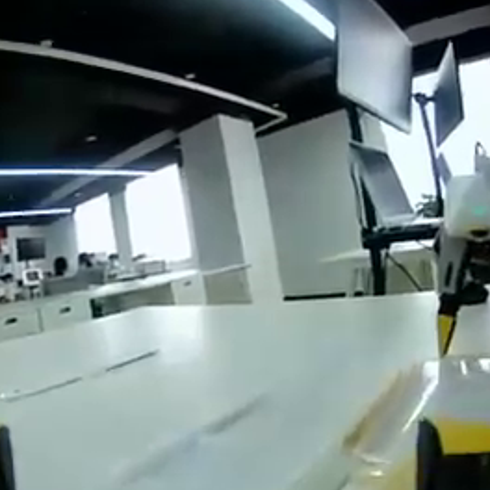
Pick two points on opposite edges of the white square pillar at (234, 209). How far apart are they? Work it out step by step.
Physical size ≈ 103.1 cm
Opposite edges: (191, 217), (267, 204)
Apparent size = √((267 − 191)² + (217 − 204)²) = 77 px
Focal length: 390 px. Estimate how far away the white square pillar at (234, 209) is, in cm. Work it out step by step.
Distance = focal length × physical size / apparent size = 390 × 103.1 / 77 = 522.2 cm
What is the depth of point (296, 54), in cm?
388.3
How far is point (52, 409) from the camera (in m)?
0.450
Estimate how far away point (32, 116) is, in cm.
396.9
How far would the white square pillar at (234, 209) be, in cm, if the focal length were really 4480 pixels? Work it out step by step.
Distance = focal length × physical size / apparent size = 4480 × 103.1 / 77 = 5998.5 cm
